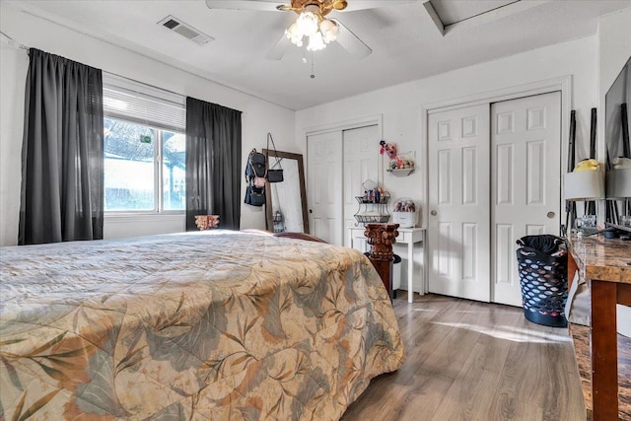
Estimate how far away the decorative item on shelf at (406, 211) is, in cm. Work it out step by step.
Opposite edges: (405, 197), (405, 228)
Real size ≈ 32.1 cm
Size in pixels = 228 − 197 = 31 px
Focal length ≈ 320 px
Depth = focal length × real size ÷ size in pixels = 320 × 32.1 ÷ 31 = 331.4 cm
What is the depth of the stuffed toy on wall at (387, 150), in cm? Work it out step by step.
Opposite edges: (380, 140), (396, 158)
Real size ≈ 27.2 cm
Size in pixels = √((396 − 380)² + (158 − 140)²) = 24 px
Depth = focal length × real size ÷ size in pixels = 320 × 27.2 ÷ 24 = 362.7 cm
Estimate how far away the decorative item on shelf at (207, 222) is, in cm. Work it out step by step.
Opposite edges: (195, 222), (219, 221)
Real size ≈ 24.1 cm
Size in pixels = √((219 − 195)² + (222 − 221)²) = 24 px
Depth = focal length × real size ÷ size in pixels = 320 × 24.1 ÷ 24 = 321.3 cm
